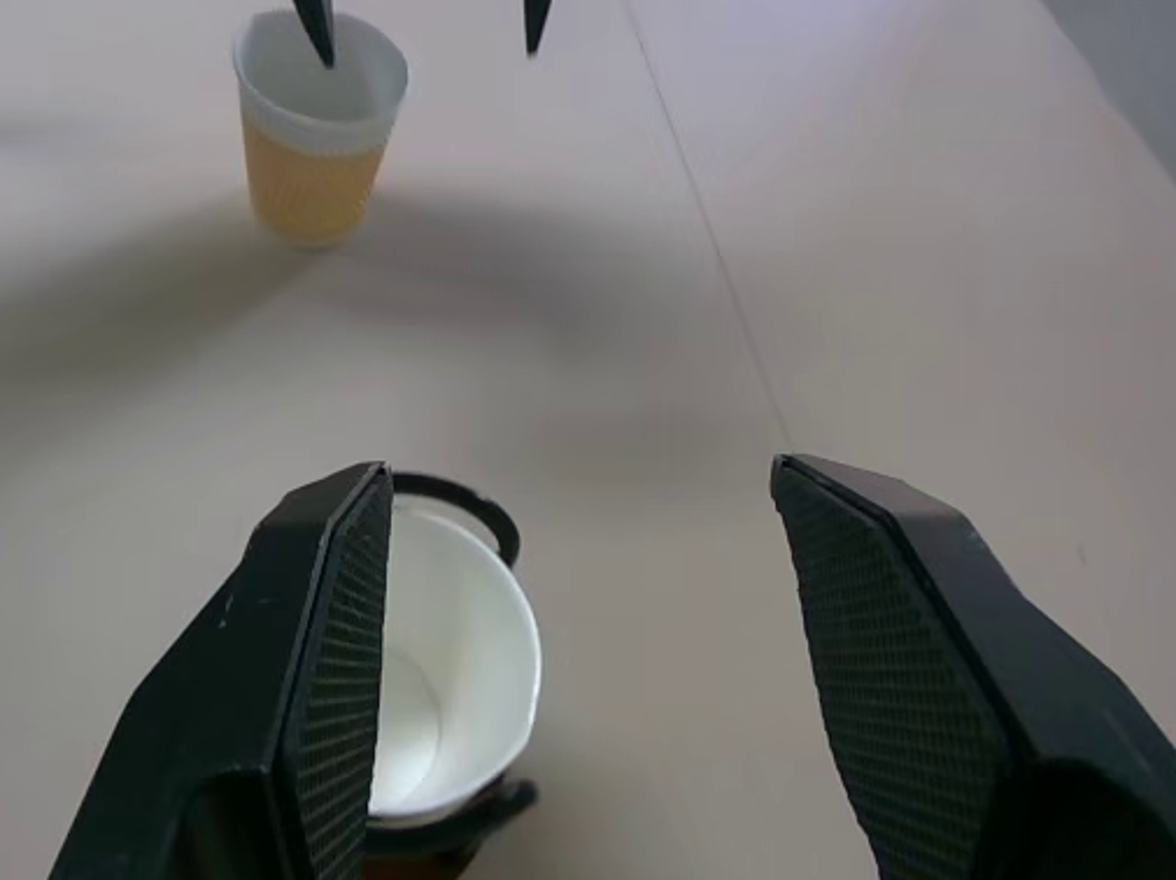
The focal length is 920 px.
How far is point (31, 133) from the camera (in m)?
0.412
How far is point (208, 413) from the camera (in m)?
0.359
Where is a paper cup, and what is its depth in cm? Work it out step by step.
Position in the image: (317, 124)
Opposite edges: (243, 128), (392, 128)
Size in the image = 392 - 243 = 149 px
True size ≈ 5.9 cm
Distance = focal length × true size / size in the image = 920 × 5.9 / 149 = 36.4 cm
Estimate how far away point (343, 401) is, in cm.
37.6
